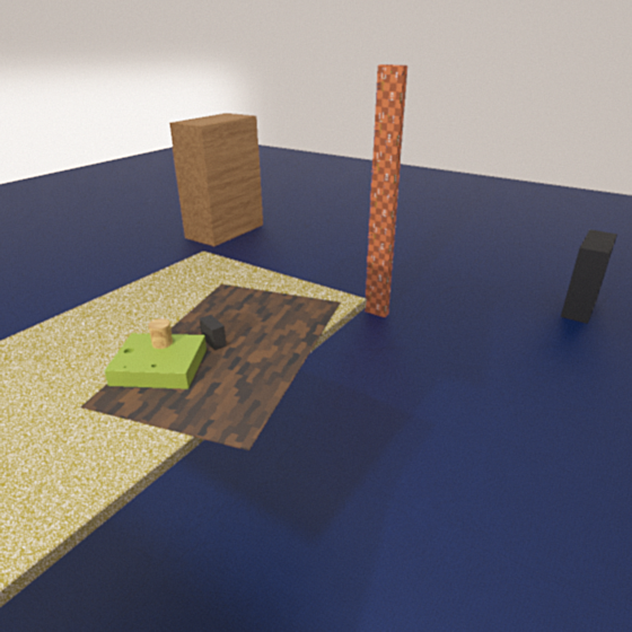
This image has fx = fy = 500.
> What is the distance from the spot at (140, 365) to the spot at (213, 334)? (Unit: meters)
0.17
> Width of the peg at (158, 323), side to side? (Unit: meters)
0.04
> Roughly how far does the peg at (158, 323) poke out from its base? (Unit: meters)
0.05
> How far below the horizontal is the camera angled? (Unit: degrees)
30
